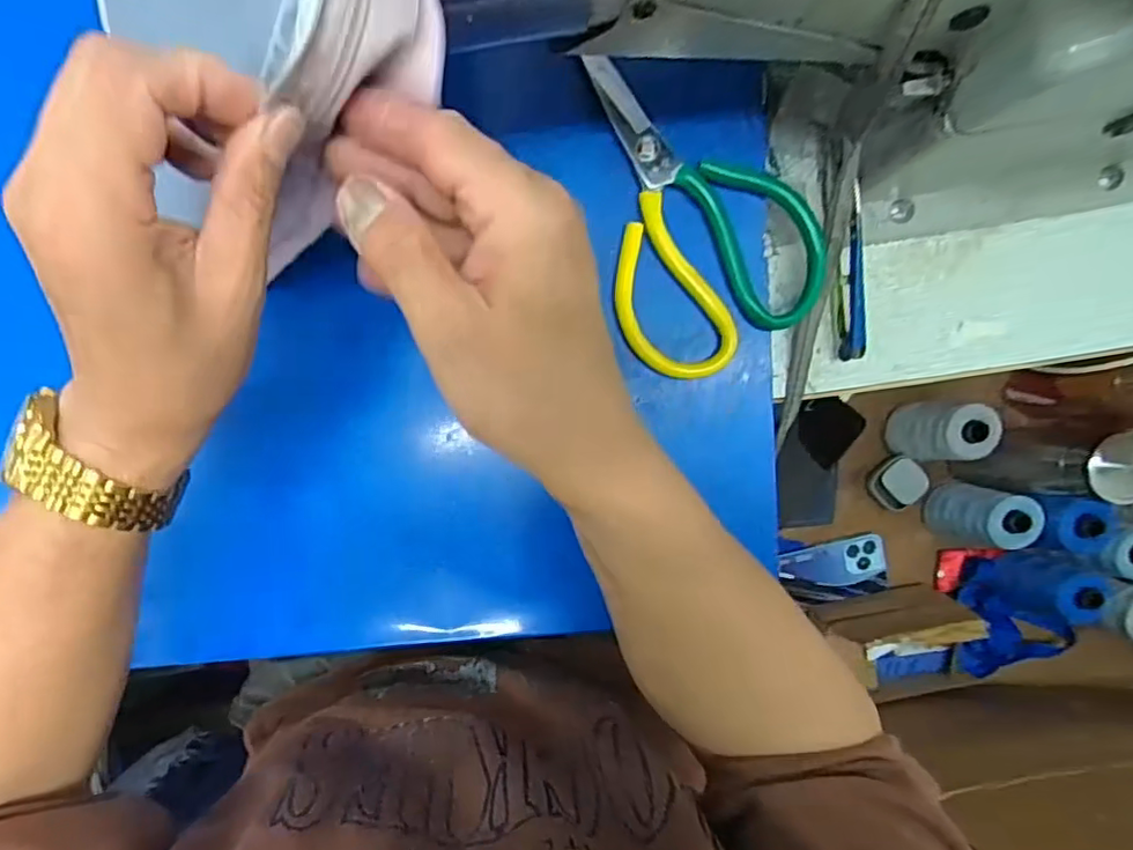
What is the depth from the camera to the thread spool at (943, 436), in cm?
71.8
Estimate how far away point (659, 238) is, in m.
0.34
